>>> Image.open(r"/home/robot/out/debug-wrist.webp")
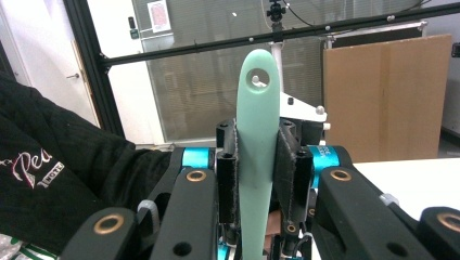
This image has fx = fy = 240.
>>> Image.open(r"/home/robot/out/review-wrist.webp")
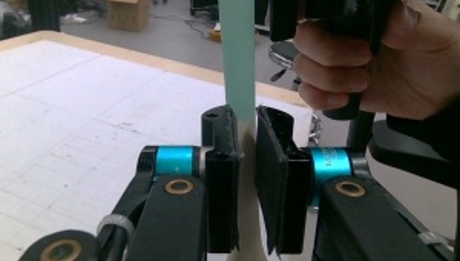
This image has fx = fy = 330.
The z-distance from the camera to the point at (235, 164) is 8 cm.
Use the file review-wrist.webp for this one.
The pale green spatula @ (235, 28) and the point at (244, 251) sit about 7 cm from each other.
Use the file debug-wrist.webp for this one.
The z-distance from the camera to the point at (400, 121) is 162 cm.
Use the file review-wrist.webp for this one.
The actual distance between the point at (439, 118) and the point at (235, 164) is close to 21 cm.
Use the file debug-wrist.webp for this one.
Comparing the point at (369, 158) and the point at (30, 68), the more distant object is the point at (30, 68).
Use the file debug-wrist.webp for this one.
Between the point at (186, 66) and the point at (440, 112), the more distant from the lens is the point at (186, 66).
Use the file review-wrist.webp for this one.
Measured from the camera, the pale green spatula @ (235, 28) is 10 cm away.
